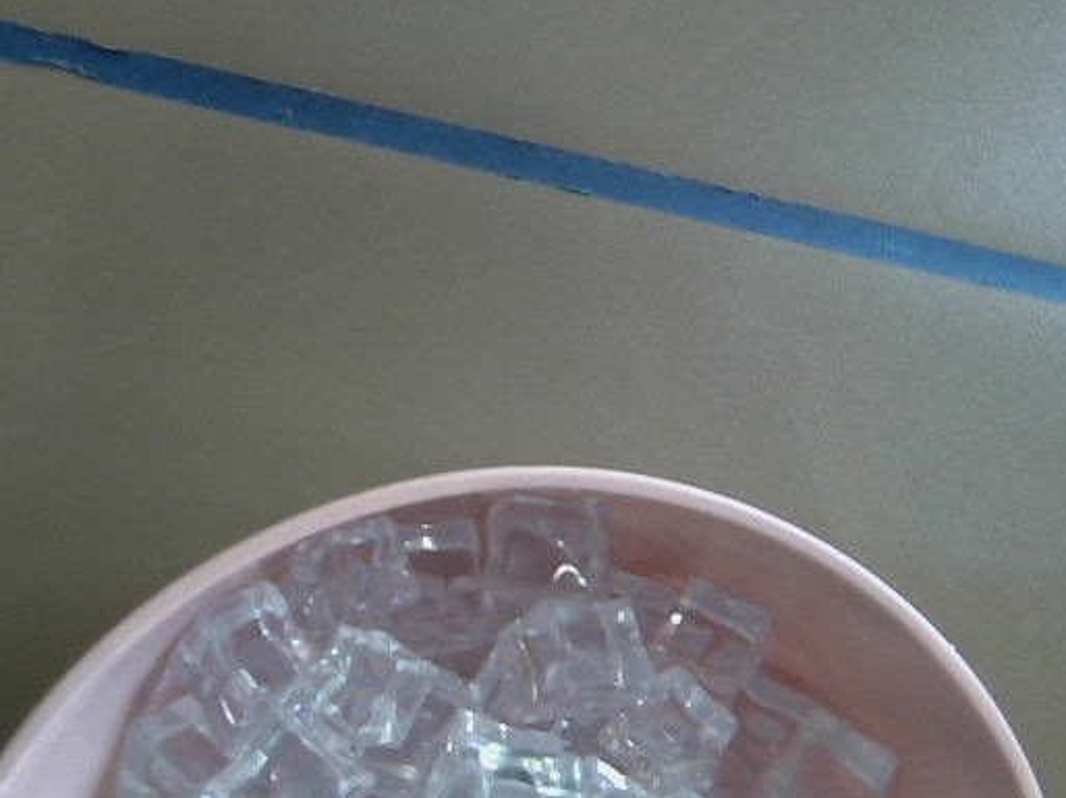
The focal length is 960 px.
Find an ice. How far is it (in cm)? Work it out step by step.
Location: (666, 741)
Edges: (635, 779), (711, 697)
Size in the image = √((711 - 635)² + (779 - 697)²) = 112 px
True size ≈ 2.4 cm
Depth = focal length · true size / size in the image = 960 · 2.4 / 112 = 20.6 cm
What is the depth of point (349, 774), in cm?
19.7
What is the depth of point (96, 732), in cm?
18.9
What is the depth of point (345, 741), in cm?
19.8
